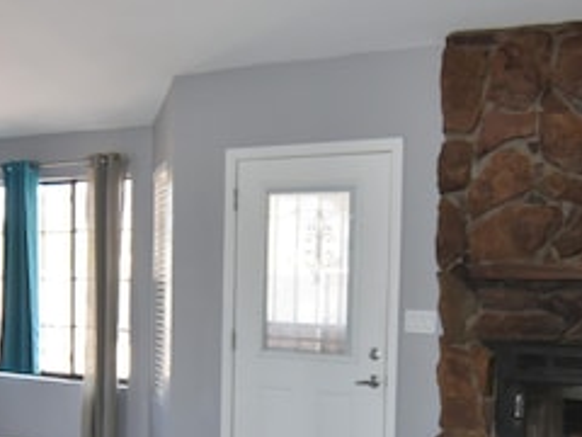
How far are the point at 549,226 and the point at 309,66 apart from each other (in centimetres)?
160

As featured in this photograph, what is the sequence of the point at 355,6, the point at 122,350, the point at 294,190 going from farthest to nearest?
the point at 122,350 > the point at 294,190 > the point at 355,6

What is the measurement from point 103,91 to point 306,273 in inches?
75.1

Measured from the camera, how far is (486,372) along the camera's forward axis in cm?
402

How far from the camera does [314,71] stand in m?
4.66

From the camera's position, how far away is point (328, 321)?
455 centimetres

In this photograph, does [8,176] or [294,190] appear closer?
[294,190]

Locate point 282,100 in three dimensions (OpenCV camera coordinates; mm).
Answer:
(-57, -653, 4740)

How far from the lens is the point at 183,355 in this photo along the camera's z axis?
16.2 feet

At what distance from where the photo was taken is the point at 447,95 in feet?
14.0

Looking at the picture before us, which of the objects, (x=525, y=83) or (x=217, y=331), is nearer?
(x=525, y=83)

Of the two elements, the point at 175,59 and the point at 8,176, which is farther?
the point at 8,176

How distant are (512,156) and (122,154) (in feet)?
10.7

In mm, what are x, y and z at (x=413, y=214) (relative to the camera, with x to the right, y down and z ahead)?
(639, -6, 4343)

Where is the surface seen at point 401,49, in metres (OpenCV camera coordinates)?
(0.57, -0.86, 4.42)

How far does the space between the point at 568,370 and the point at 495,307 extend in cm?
47

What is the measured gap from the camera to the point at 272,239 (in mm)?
4730

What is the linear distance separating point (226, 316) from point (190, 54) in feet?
4.95

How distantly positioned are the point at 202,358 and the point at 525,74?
94.4 inches

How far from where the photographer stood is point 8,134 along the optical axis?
681 cm

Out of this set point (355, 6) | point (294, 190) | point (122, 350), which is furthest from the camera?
point (122, 350)

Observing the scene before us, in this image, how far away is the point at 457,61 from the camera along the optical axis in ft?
13.9

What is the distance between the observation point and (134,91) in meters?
5.39
